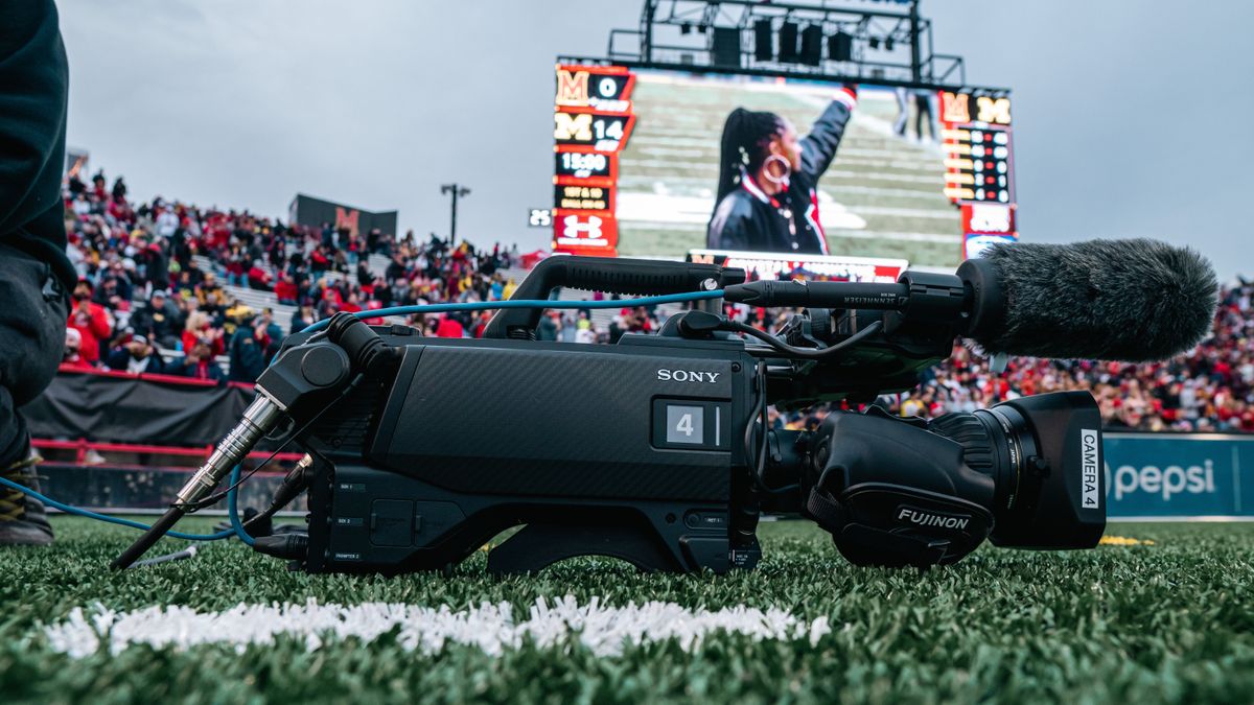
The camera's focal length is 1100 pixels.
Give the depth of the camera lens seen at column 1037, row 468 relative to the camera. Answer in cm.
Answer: Roughly 83 centimetres.
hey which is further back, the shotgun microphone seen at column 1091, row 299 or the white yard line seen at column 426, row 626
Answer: That would be the shotgun microphone.
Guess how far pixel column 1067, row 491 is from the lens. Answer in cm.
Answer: It's roughly 82 centimetres from the lens.
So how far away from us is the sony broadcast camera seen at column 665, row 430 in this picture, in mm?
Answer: About 784 millimetres.
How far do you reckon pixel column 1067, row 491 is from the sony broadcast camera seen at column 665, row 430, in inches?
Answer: Around 12 inches.
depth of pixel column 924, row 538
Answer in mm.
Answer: 815 millimetres, roughly.
